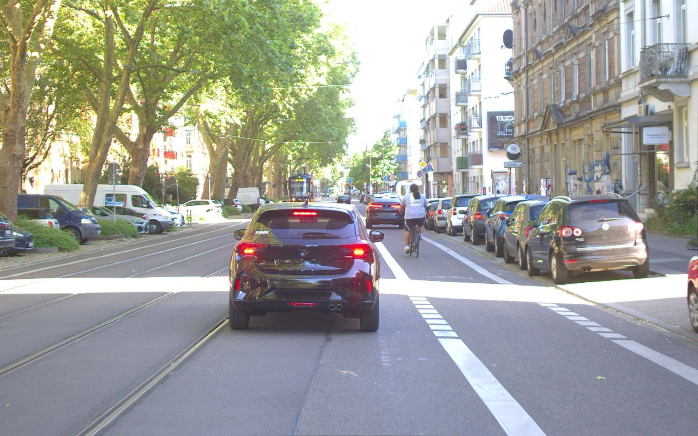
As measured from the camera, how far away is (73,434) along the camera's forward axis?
316 inches

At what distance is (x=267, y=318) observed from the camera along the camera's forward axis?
1354cm

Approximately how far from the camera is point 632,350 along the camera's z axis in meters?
12.8

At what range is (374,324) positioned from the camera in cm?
1359

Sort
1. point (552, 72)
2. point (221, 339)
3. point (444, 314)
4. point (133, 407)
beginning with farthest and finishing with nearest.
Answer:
1. point (552, 72)
2. point (444, 314)
3. point (221, 339)
4. point (133, 407)

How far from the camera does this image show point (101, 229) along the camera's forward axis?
47.5 m

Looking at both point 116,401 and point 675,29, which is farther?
point 675,29

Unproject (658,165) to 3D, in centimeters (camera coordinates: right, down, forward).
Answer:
(1050, -162, 4195)

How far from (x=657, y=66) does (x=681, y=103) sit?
165 cm

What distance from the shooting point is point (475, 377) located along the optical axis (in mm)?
10658

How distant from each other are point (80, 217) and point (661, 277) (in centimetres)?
2918

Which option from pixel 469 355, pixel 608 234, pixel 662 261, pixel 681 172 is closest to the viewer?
pixel 469 355

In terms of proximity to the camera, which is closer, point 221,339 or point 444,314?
point 221,339

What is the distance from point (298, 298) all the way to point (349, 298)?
548 mm

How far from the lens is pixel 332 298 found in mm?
13189

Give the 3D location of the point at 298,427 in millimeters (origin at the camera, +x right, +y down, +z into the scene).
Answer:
(-313, 1392, 8151)

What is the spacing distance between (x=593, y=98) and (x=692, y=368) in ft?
139

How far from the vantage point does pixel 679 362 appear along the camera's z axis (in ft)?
38.6

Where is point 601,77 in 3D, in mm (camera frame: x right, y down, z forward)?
(10563, -5596, 51730)

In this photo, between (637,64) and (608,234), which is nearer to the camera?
(608,234)

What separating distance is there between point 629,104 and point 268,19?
14215 millimetres

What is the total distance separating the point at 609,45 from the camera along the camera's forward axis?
48941 millimetres

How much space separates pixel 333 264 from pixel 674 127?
2768 cm
